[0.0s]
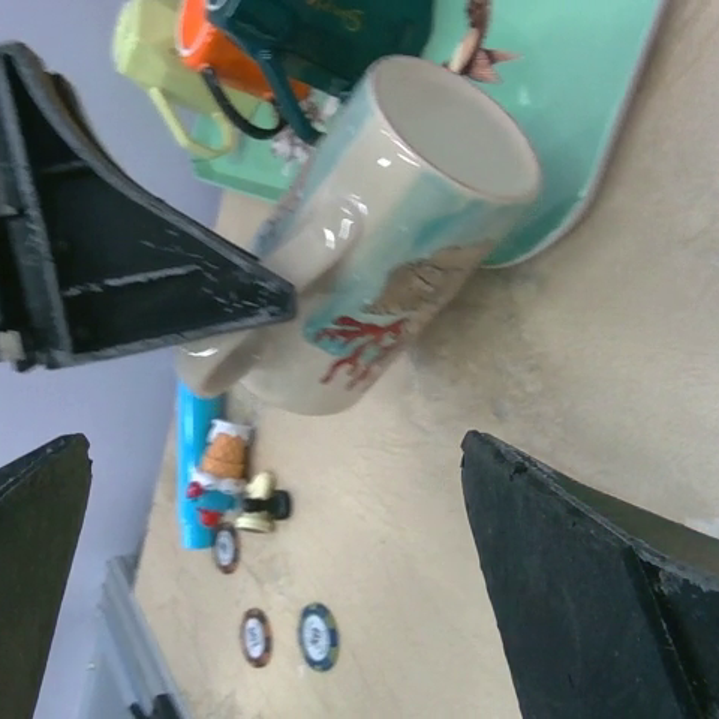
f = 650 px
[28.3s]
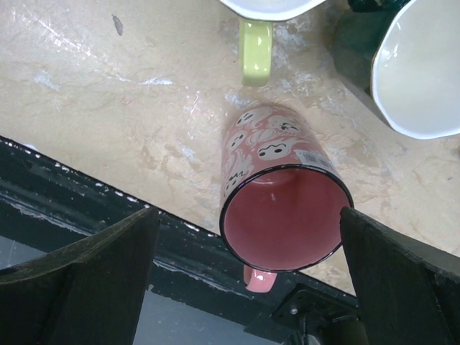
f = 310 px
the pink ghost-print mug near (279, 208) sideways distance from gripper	right: 1.0 in
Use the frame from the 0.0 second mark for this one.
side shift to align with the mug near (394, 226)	right: 1.7 in
